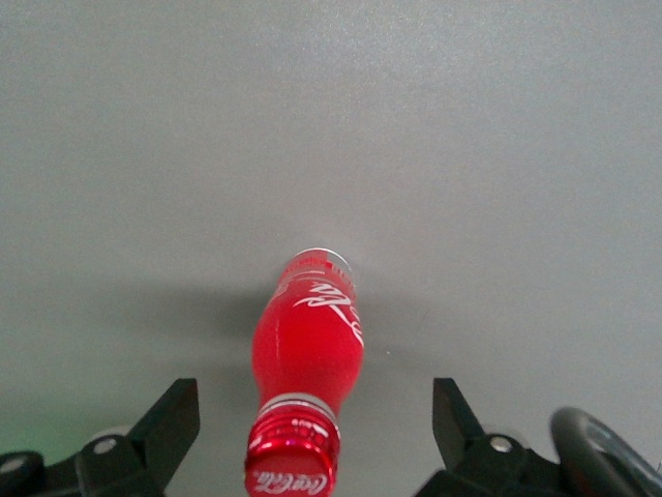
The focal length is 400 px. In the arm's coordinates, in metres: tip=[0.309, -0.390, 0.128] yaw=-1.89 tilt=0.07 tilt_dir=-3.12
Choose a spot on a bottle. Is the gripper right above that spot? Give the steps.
Bottle: pixel (306, 341)
Spot straight below the gripper: (311, 386)
Error right in the picture ~ -0.001 m
Error up in the picture ~ 0.019 m
Picture right, in the arm's axes = (cos(yaw), sin(yaw)) = (cos(-1.89), sin(-1.89)) = (-0.314, -0.949)
Picture up, in the arm's axes = (-sin(yaw), cos(yaw)) = (0.949, -0.314)
Move = error right * picture right + error up * picture up = -0.001 * (-0.314, -0.949) + 0.019 * (0.949, -0.314) = (0.018, -0.005) m
Goal = tip + move = (0.309, -0.390) + (0.018, -0.005) = (0.327, -0.395) m
Length of the move = sqrt(0.018**2 + (-0.005)**2) = 0.019 m
Lined up (within 0.02 m)? 0.019 < 0.02, so yes
